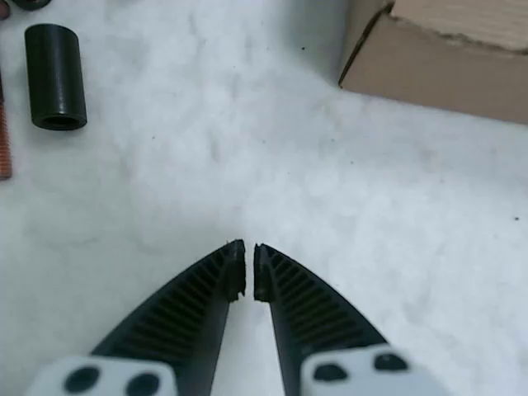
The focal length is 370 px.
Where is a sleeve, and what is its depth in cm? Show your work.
Pixel: (56, 77)
Edges: (50, 24), (60, 130)
Size in the image = sqrt((60 - 50)^2 + (130 - 24)^2) = 106 px
True size: about 3.9 cm
Distance = focal length * true size / size in the image = 370 * 3.9 / 106 = 13.6 cm
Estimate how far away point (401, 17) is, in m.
0.109
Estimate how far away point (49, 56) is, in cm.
13.5
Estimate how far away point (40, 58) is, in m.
0.135
